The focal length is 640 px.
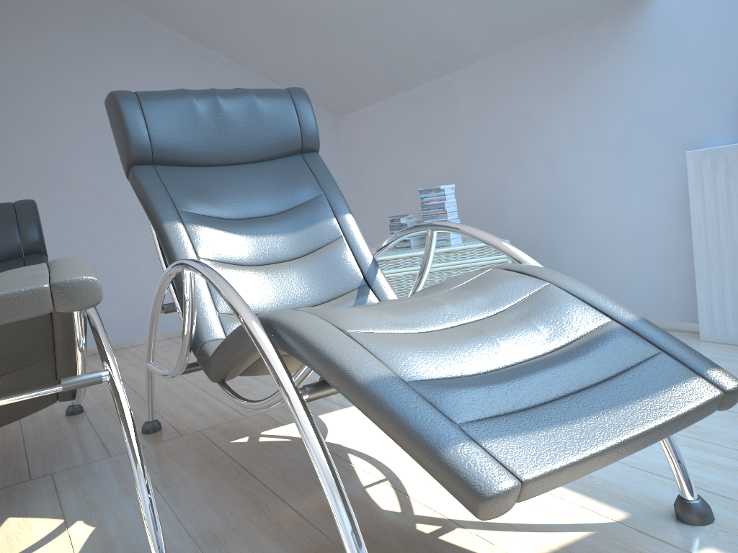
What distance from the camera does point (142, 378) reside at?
11.2ft

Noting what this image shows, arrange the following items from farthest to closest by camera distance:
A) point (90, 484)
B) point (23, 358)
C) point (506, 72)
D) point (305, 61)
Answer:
point (305, 61)
point (506, 72)
point (90, 484)
point (23, 358)

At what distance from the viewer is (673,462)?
1.36 m

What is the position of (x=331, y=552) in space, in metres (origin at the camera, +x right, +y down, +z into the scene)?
(-0.08, 0.61, 1.40)

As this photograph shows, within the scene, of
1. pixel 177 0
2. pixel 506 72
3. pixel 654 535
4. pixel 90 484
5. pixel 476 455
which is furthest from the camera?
pixel 177 0

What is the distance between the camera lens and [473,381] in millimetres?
1079

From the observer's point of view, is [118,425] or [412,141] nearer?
[118,425]

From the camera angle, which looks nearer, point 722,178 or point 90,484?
point 90,484

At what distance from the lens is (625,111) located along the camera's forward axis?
2972mm

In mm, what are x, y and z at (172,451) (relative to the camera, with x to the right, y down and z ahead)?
(-672, 601, 2188)

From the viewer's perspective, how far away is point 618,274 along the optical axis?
316 cm

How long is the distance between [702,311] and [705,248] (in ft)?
0.88

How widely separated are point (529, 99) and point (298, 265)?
6.43ft

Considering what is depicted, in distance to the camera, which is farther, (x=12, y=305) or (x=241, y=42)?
(x=241, y=42)

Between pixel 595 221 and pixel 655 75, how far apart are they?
2.43 feet

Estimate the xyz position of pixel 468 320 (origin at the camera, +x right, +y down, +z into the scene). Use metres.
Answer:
(0.21, 0.09, 1.33)

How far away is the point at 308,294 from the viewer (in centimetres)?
208

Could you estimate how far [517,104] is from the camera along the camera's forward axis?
3.55 m

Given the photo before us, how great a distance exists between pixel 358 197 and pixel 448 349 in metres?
4.10

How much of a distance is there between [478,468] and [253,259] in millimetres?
1365

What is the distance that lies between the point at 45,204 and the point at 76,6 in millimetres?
1327

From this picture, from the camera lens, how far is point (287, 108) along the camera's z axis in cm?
243

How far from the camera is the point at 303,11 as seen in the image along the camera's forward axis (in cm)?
378
